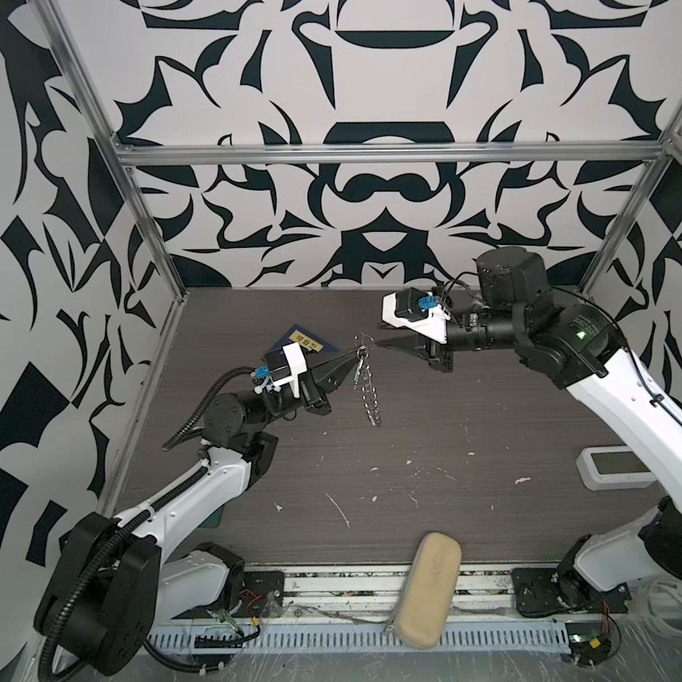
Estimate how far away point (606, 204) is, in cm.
106.8
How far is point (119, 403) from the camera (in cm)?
100.0
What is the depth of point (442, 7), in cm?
75.4
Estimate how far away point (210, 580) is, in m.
0.614
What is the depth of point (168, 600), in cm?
52.4
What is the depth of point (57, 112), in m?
0.794
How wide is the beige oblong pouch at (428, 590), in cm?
8.7
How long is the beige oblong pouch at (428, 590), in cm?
18.4
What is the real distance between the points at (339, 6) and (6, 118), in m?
0.582
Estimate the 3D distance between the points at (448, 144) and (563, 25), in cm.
28.0
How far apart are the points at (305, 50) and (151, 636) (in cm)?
105.8
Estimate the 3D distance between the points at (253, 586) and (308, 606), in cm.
10.2
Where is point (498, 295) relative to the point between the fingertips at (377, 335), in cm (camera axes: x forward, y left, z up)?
-12.4, -13.1, 4.5
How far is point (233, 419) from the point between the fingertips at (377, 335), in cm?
21.9
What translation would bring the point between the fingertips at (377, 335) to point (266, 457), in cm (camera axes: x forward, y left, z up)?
2.3, 16.0, -17.7
